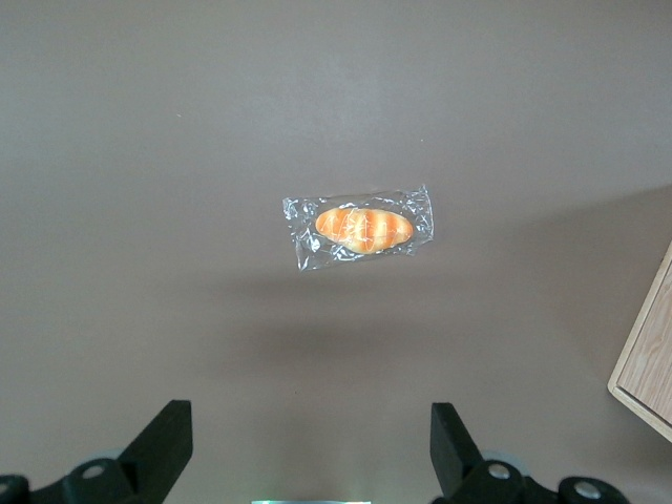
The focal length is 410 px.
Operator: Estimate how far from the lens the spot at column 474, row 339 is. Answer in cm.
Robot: 59.2 cm
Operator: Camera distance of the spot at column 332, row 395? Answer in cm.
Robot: 61.0 cm
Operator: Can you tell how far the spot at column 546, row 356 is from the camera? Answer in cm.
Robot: 60.2 cm
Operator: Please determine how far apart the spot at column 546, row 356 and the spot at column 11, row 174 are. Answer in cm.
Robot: 78.1 cm
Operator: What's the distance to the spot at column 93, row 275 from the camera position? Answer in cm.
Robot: 56.0 cm
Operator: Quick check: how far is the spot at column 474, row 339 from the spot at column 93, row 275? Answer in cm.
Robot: 54.5 cm
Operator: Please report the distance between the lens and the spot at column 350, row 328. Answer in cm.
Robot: 58.6 cm
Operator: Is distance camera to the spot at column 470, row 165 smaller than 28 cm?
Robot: No
